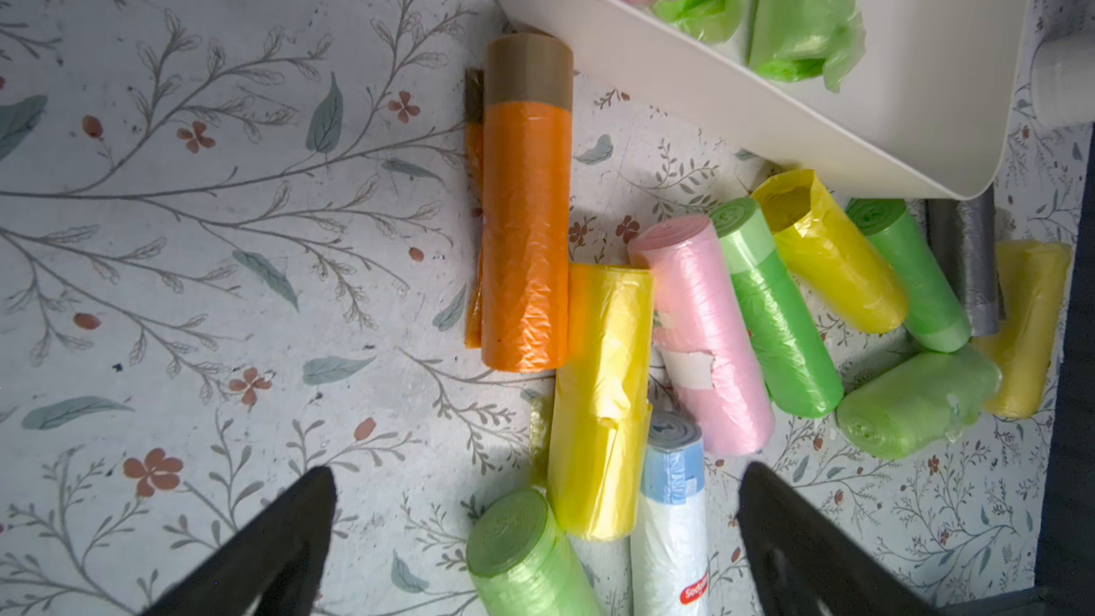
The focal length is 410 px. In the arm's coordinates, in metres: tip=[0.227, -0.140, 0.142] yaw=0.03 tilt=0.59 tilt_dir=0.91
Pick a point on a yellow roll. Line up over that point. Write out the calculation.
Yellow roll: at (601, 422)
Where the gripper would land: (437, 352)
Offset right in the image ≈ 0.071 m
Offset up in the image ≈ -0.029 m
Image right, in the arm's axes = (cos(yaw), sin(yaw)) = (cos(0.03), sin(0.03)) = (1.000, 0.030)
Image up, in the arm's axes = (-sin(yaw), cos(yaw)) = (-0.030, 1.000)
Move = offset right × image right + offset up × image up = 0.071 × (1.000, 0.030) + (-0.029) × (-0.030, 1.000) = (0.072, -0.027) m
Goal = tip + move = (0.227, -0.140) + (0.072, -0.027) = (0.299, -0.167) m
Distance to move = √(0.072² + (-0.027)²) = 0.077 m
Lined up before the move (within 0.02 m)? 0.077 ≥ 0.02, so no
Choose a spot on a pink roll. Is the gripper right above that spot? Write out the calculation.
Pink roll: at (701, 334)
Where the gripper would land: (437, 352)
Offset right in the image ≈ 0.135 m
Offset up in the image ≈ 0.006 m
Image right, in the arm's axes = (cos(yaw), sin(yaw)) = (cos(0.03), sin(0.03)) = (1.000, 0.030)
Image up, in the arm's axes = (-sin(yaw), cos(yaw)) = (-0.030, 1.000)
Move = offset right × image right + offset up × image up = 0.135 × (1.000, 0.030) + 0.006 × (-0.030, 1.000) = (0.135, 0.010) m
Goal = tip + move = (0.227, -0.140) + (0.135, 0.010) = (0.362, -0.130) m
Distance to move = √(0.135² + 0.010²) = 0.135 m
Lined up (within 0.02 m)? 0.135 ≥ 0.02, so no
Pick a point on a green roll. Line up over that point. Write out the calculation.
Green roll: at (803, 382)
Where the gripper would land: (437, 352)
Offset right in the image ≈ 0.227 m
Offset up in the image ≈ -0.032 m
Image right, in the arm's axes = (cos(yaw), sin(yaw)) = (cos(0.03), sin(0.03)) = (1.000, 0.030)
Image up, in the arm's axes = (-sin(yaw), cos(yaw)) = (-0.030, 1.000)
Move = offset right × image right + offset up × image up = 0.227 × (1.000, 0.030) + (-0.032) × (-0.030, 1.000) = (0.228, -0.025) m
Goal = tip + move = (0.227, -0.140) + (0.228, -0.025) = (0.455, -0.165) m
Distance to move = √(0.228² + (-0.025)²) = 0.229 m
Lined up before the move (within 0.02 m)? 0.229 ≥ 0.02, so no
